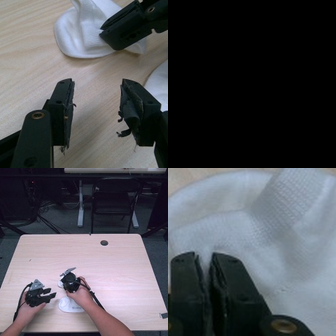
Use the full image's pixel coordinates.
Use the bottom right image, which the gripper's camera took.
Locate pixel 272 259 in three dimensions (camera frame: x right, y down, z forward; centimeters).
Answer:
(0.6, 0.3, 10.1)

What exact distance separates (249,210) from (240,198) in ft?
0.058

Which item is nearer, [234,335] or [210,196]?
[234,335]

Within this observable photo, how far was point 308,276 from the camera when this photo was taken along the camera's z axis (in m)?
0.102

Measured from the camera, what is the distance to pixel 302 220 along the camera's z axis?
4.56 inches

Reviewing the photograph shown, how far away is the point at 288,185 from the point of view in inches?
4.22

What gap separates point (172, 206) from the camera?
11.5cm

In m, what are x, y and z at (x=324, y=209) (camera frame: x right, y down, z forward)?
(0.025, -0.015, 0.119)

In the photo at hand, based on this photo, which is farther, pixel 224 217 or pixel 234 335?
pixel 224 217

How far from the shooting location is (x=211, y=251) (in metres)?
0.099

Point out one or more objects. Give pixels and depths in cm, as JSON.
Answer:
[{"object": "small sock", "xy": [315, 252], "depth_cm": 11.5}]

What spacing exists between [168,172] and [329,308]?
9.3 centimetres

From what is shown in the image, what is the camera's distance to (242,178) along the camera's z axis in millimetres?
115

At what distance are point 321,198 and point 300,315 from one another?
0.144 ft

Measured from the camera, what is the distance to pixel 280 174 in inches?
4.17

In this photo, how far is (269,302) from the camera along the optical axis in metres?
0.099
